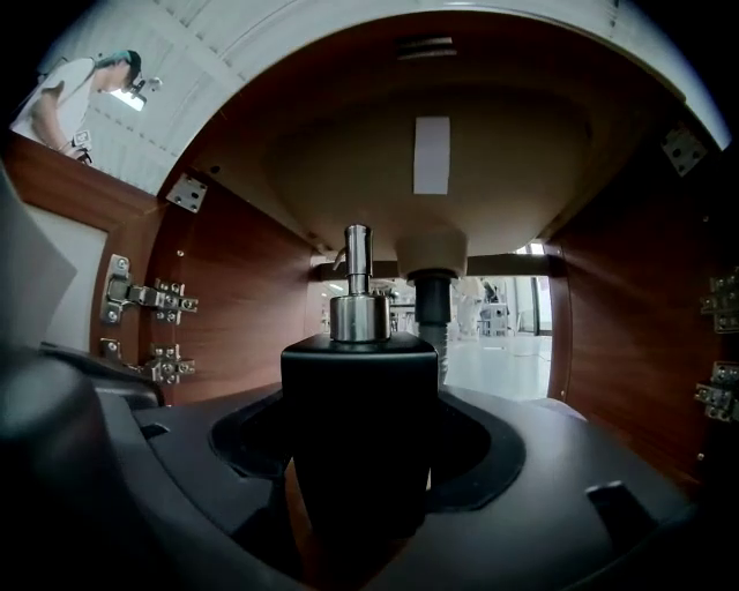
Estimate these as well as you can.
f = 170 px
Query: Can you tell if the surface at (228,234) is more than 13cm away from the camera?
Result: yes
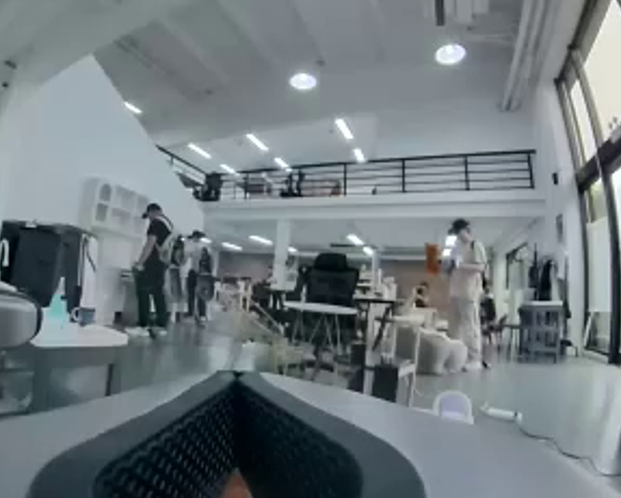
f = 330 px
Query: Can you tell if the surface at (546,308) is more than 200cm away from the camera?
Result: yes
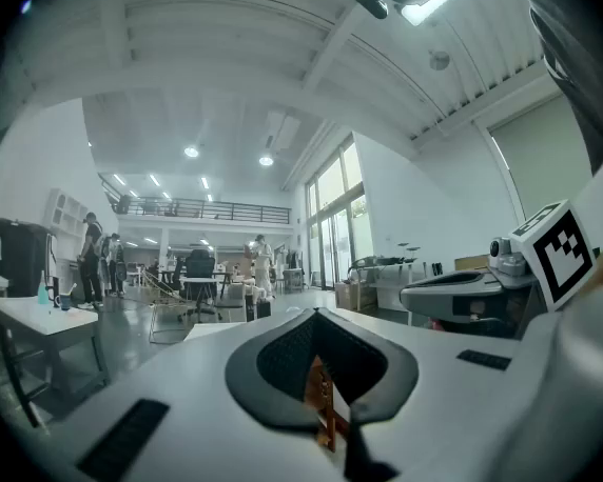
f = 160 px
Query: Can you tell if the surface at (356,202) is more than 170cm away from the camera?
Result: yes
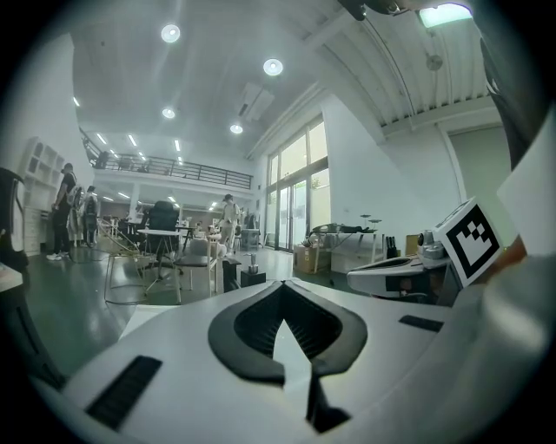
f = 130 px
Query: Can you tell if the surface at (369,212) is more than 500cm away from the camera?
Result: no
